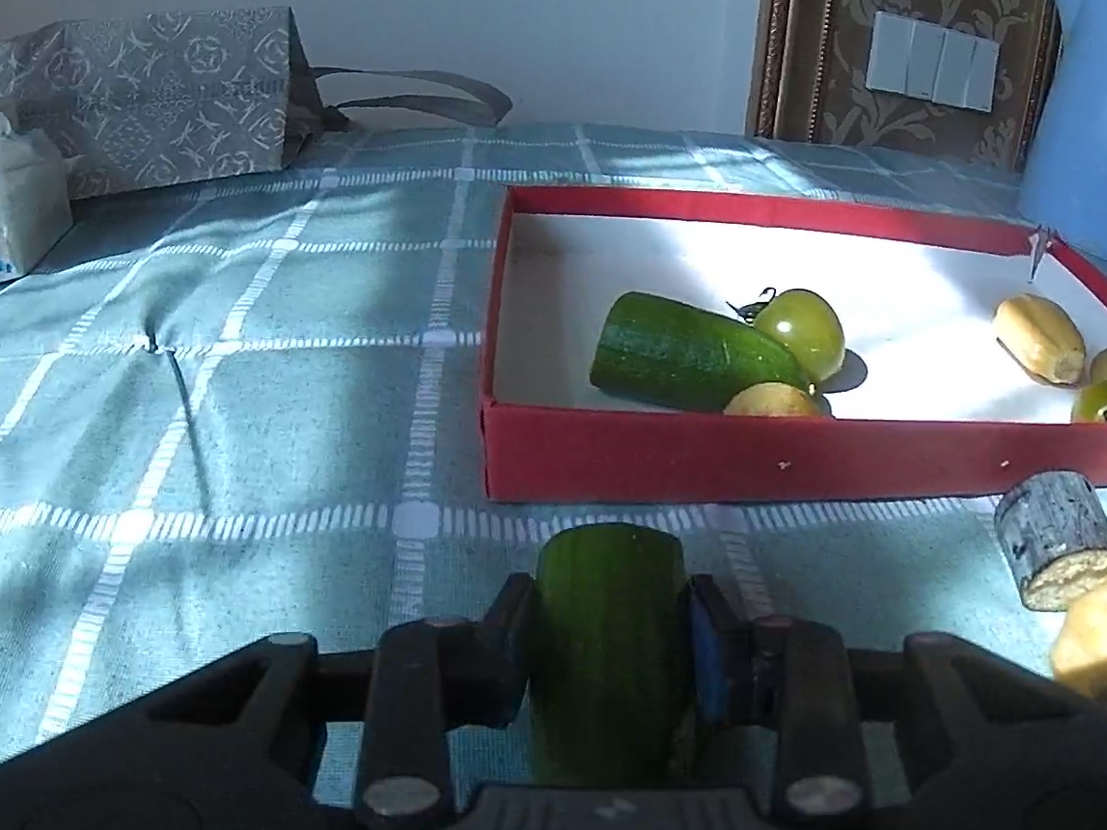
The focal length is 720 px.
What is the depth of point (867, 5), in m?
0.636
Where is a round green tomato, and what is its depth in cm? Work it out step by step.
Position in the image: (793, 318)
Edge pixels: (774, 297), (842, 362)
Size in pixels = √((842 - 774)² + (362 - 297)²) = 94 px
Physical size ≈ 3.4 cm
Depth = focal length · physical size / size in pixels = 720 · 3.4 / 94 = 26.0 cm
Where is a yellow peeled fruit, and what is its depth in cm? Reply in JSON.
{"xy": [1035, 326], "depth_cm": 28.4}
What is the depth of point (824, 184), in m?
0.516
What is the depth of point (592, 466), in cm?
19.5
